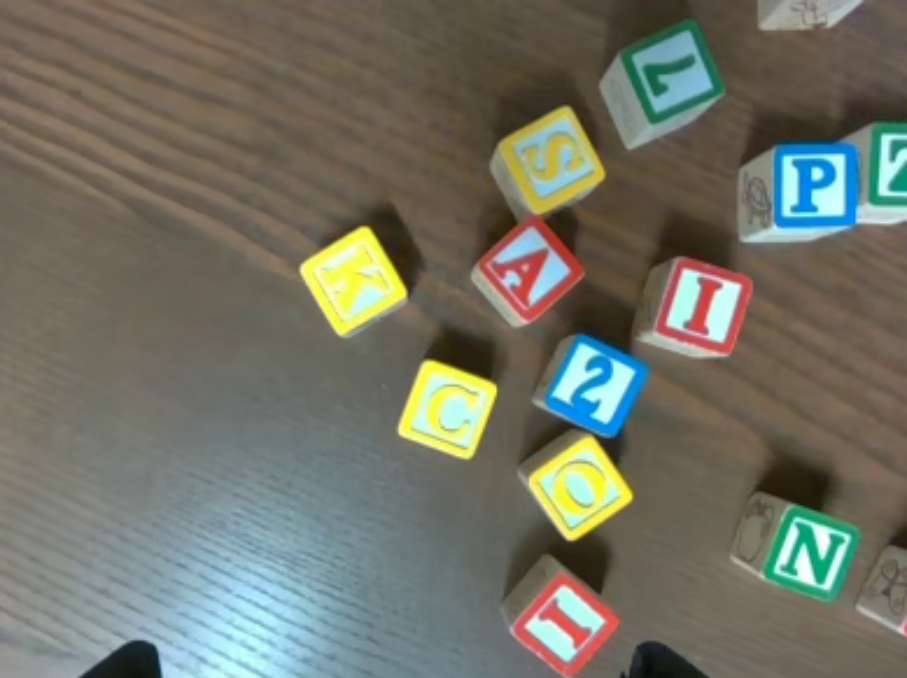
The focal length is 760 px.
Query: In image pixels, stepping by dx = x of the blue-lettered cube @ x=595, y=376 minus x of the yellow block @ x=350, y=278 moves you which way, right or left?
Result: right
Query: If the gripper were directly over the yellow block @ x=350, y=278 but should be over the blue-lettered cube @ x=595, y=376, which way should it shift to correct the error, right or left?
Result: right
